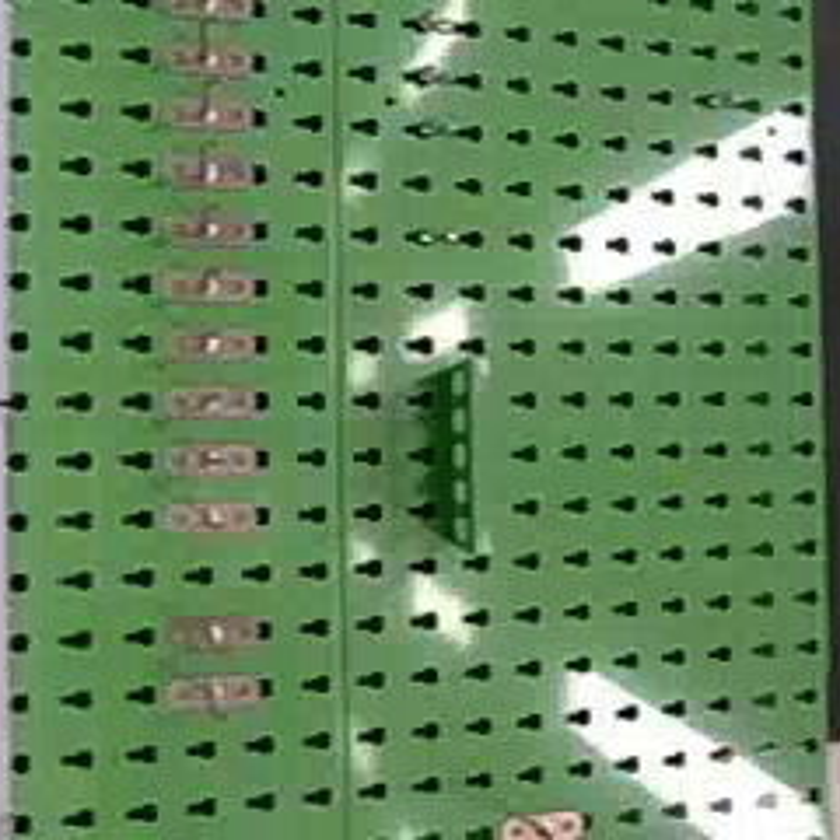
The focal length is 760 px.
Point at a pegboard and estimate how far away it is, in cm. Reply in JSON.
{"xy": [463, 250], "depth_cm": 69.1}
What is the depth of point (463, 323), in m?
0.691
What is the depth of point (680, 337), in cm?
72.9
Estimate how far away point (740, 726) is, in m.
0.730
